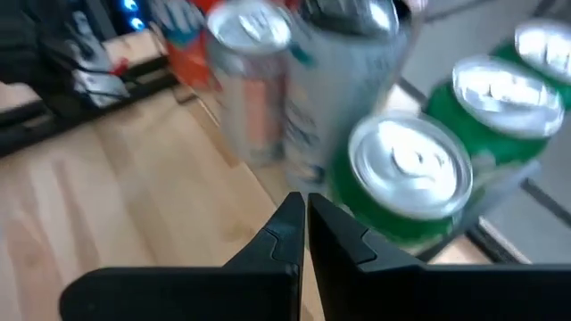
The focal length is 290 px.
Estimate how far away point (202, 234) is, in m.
0.38
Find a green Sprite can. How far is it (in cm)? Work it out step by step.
Pixel: (399, 176)
Edges: (348, 141), (460, 211)
Size in pixels = sqrt((460 - 348)^2 + (211 - 141)^2) = 132 px
Real size: about 5.4 cm
Distance = focal length * real size / size in pixels = 290 * 5.4 / 132 = 11.9 cm
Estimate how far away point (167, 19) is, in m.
0.24
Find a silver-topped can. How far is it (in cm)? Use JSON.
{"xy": [248, 39], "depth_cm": 17.2}
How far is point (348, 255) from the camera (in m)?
0.06
